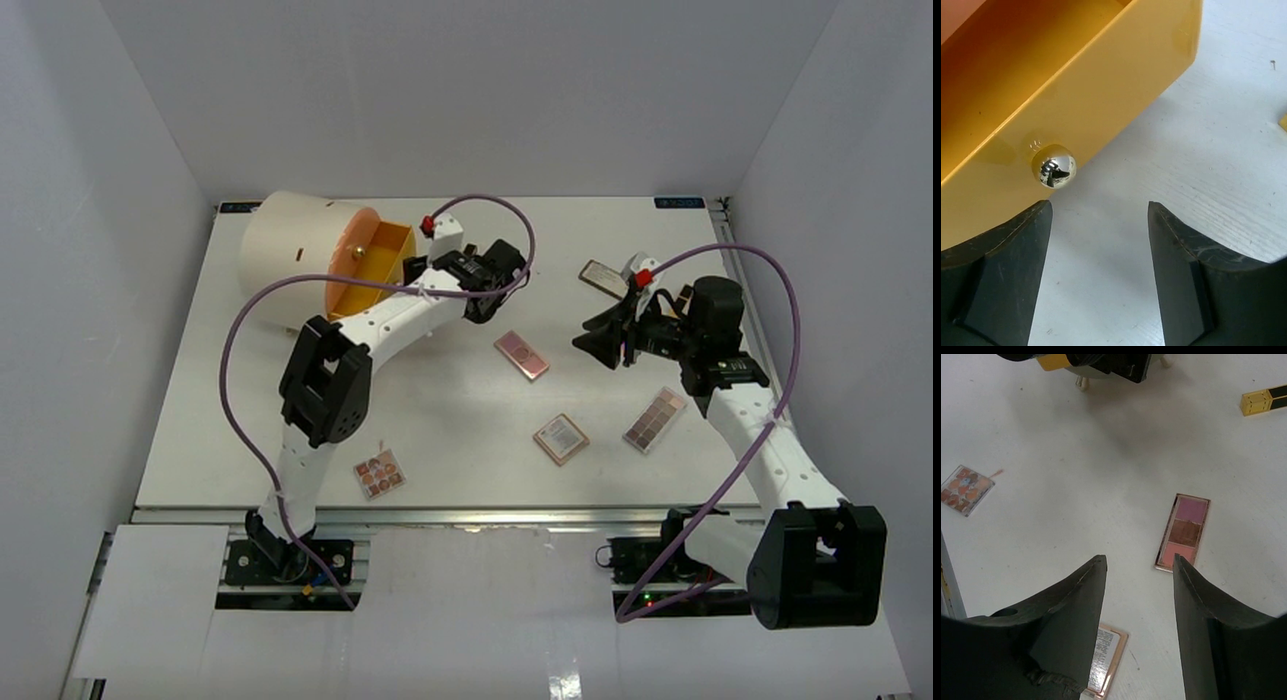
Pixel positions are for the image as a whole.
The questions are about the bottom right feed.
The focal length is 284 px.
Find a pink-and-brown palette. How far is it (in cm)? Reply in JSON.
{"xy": [1184, 531], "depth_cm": 35.4}
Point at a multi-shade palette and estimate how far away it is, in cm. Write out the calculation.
Location: (963, 489)
Opposite edges: (949, 506), (977, 472)
Span in pixels = sqrt((977 - 949)^2 + (506 - 472)^2) = 44 px
True span ≈ 6.5 cm
Depth = focal length * true span / span in pixels = 284 * 6.5 / 44 = 42.0 cm
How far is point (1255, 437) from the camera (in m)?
0.406
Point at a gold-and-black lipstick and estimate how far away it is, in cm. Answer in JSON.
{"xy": [1268, 400], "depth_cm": 40.4}
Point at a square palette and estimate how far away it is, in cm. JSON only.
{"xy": [1106, 656], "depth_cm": 30.0}
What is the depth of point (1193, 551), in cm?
34.2
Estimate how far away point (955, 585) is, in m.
0.368
